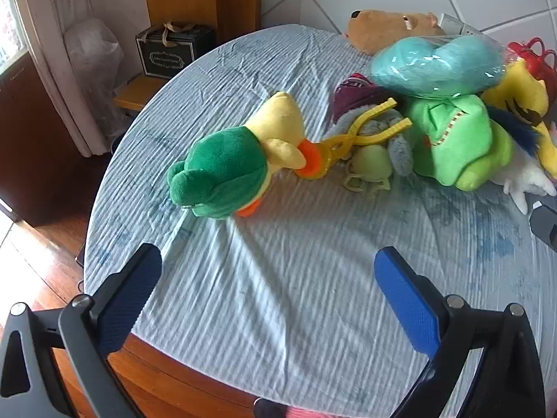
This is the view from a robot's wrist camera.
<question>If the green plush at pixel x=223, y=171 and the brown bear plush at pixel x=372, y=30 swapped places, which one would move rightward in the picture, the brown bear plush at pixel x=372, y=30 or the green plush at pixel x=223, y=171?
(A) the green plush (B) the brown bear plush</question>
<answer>A</answer>
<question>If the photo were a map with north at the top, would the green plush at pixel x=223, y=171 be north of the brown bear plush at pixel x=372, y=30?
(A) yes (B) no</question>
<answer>B</answer>
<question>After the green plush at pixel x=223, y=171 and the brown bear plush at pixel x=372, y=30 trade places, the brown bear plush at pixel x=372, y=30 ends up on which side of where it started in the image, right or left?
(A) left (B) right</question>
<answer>A</answer>
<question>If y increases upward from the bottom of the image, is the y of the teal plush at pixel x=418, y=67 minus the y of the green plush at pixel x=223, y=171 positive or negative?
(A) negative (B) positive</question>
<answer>B</answer>
